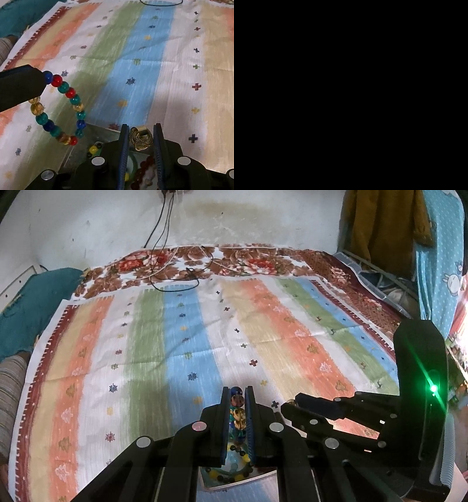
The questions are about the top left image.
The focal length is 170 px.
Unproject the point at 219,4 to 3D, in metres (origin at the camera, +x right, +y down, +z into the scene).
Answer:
(0.401, -0.371, 0.509)

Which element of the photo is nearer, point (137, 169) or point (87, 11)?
point (137, 169)

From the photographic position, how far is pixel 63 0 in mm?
814

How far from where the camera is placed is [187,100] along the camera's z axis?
295mm

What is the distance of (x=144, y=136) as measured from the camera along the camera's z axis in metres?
0.121

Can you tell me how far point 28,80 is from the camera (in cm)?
9.1

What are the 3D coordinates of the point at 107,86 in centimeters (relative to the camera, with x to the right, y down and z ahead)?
(-2.0, -1.7, 36.6)

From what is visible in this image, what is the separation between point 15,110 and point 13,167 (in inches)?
6.21

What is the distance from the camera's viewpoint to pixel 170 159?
79 millimetres

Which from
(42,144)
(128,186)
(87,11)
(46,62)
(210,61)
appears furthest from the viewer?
(87,11)

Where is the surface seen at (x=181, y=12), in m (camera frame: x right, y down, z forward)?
(0.218, -0.292, 0.502)

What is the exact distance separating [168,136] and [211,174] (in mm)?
204

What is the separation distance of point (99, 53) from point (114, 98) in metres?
0.168

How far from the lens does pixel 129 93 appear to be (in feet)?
1.122

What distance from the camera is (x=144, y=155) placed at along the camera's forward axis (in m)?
0.254

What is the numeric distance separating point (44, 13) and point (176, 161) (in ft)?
2.984

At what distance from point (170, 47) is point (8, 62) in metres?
0.609

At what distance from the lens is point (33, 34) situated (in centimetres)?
66.7

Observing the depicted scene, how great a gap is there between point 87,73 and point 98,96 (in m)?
0.083

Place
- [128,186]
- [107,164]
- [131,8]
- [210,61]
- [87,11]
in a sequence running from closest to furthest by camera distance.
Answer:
[107,164] < [128,186] < [210,61] < [131,8] < [87,11]

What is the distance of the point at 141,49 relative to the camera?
1.369ft

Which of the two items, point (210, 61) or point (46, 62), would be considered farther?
point (46, 62)
